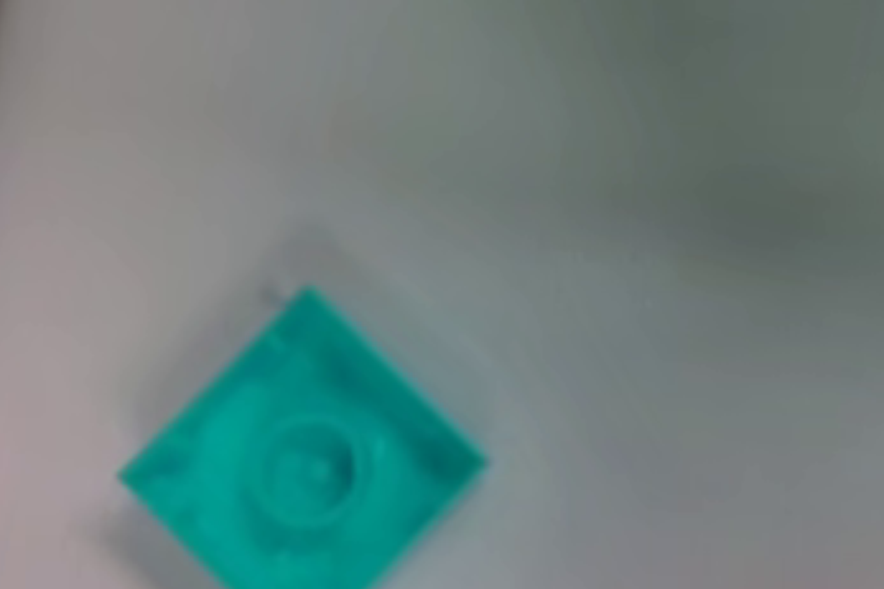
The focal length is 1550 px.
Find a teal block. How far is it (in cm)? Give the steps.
Pixel: (301, 475)
Endpoints: (209, 567), (399, 378)
Size in pixels = √((399 − 209)² + (567 − 378)²) = 268 px
Actual size ≈ 3.2 cm
Distance = focal length × actual size / size in pixels = 1550 × 3.2 / 268 = 18.5 cm
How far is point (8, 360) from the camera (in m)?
0.202
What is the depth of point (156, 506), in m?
0.191
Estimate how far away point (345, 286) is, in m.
0.204
